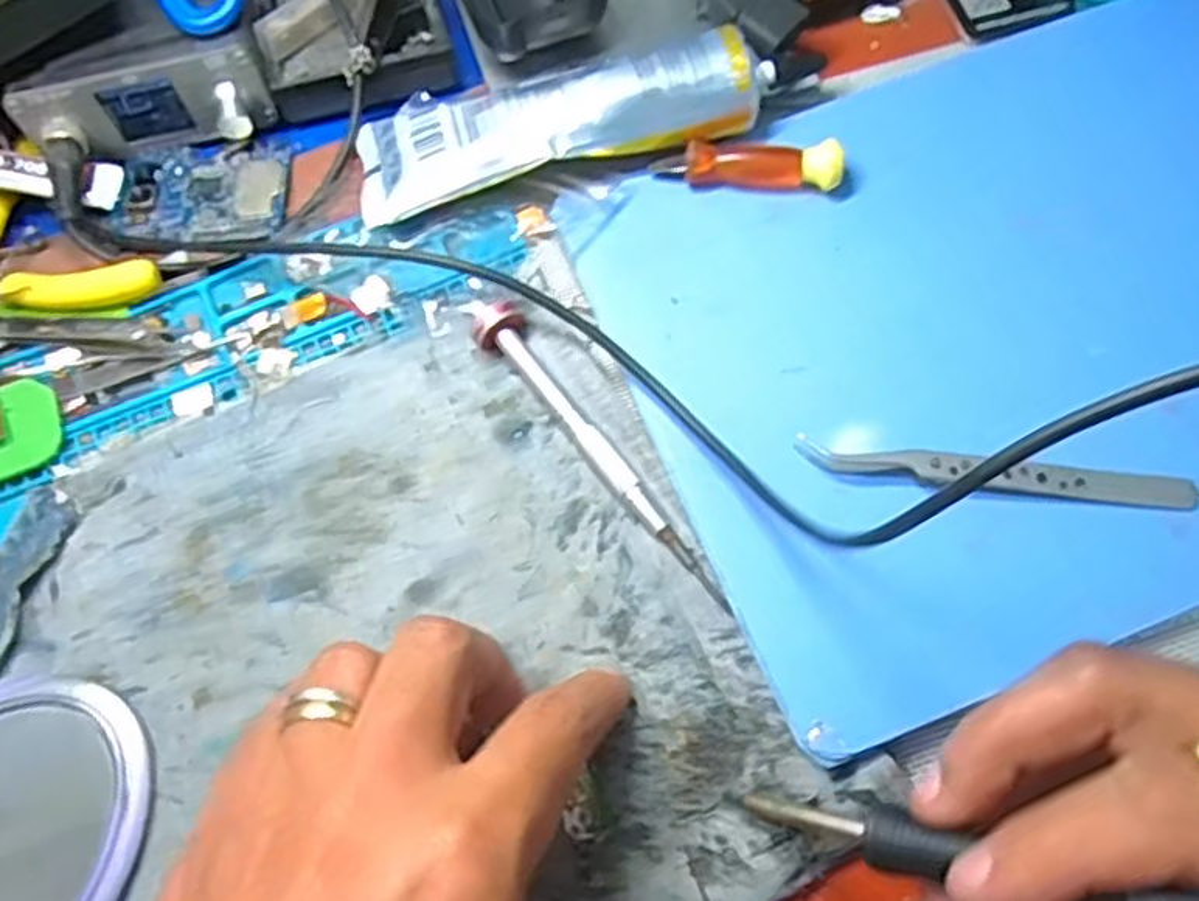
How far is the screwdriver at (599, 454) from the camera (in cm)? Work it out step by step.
Edge pixels: (467, 311), (727, 602)
Actual span parallel to the image plane ≈ 12.2 cm
Span in pixels = √((727 - 467)² + (602 - 311)²) = 390 px
Focal length ≈ 920 px
Distance from the camera = focal length × actual span / span in pixels = 920 × 12.2 / 390 = 28.8 cm
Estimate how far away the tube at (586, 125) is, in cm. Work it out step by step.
Edge pixels: (362, 171), (760, 67)
Actual span parallel to the image plane ≈ 14.5 cm
Span in pixels = √((760 - 362)² + (171 - 67)²) = 411 px
Distance from the camera = focal length × actual span / span in pixels = 920 × 14.5 / 411 = 32.5 cm
